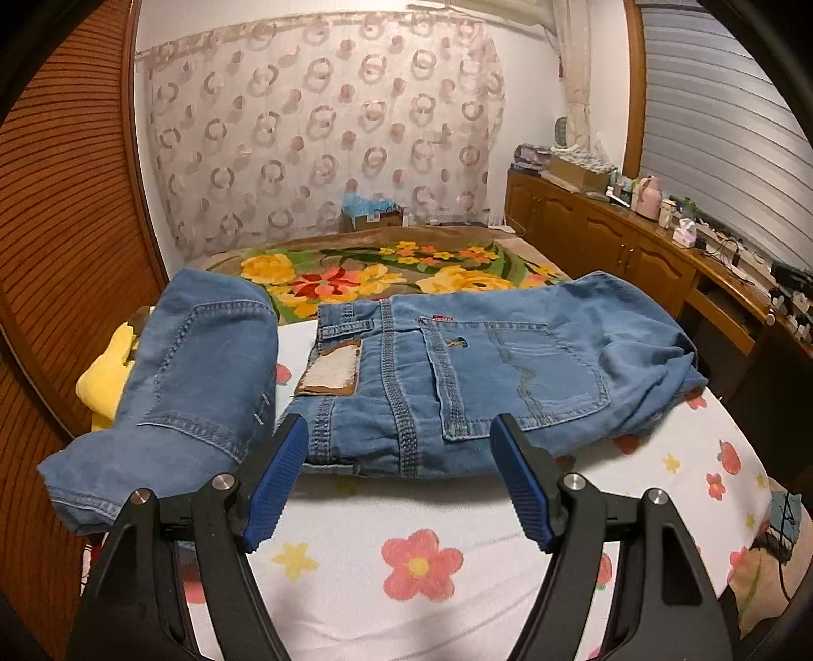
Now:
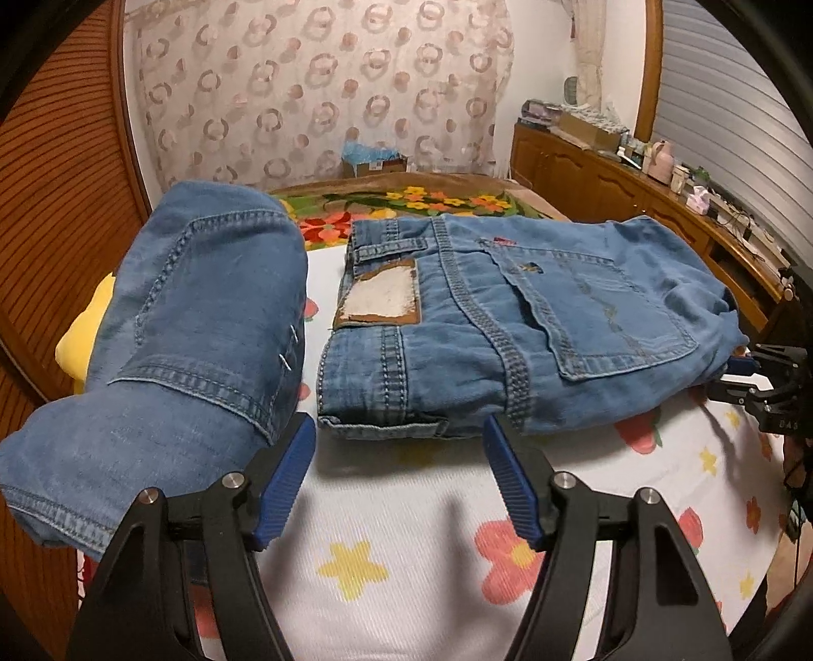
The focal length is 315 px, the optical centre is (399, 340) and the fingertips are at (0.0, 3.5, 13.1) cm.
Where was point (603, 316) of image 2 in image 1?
[516, 382]
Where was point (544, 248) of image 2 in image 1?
[478, 321]
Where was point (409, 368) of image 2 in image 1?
[332, 428]
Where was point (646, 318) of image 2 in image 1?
[566, 379]
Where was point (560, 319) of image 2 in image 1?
[462, 390]
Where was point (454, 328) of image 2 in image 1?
[369, 400]
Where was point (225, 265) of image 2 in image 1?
[218, 345]
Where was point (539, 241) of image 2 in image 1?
[476, 314]
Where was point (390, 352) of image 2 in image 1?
[322, 417]
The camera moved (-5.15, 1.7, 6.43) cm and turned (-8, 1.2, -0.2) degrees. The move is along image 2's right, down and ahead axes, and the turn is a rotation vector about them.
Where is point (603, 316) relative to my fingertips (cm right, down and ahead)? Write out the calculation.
Match in image 1: (516, 382)
Lens distortion: too large to triangulate
Depth by eye ≈ 17.9 cm
Right of the camera ≈ 13.7 cm
Down from the camera ≈ -1.6 cm
From the fingertips = (right, down, depth) − fingertips = (13.7, -1.6, 17.9) − (0.0, 3.5, 13.1) = (13.7, -5.1, 4.8) cm
Is that point where the fingertips would close? no
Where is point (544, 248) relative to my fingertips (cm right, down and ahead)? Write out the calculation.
Match in image 1: (478, 321)
Lens distortion: too large to triangulate
Depth by eye ≈ 24.6 cm
Right of the camera ≈ 12.7 cm
Down from the camera ≈ -8.0 cm
From the fingertips = (right, down, depth) − fingertips = (12.7, -8.0, 24.6) − (0.0, 3.5, 13.1) = (12.7, -11.5, 11.5) cm
Is that point where the fingertips would close? no
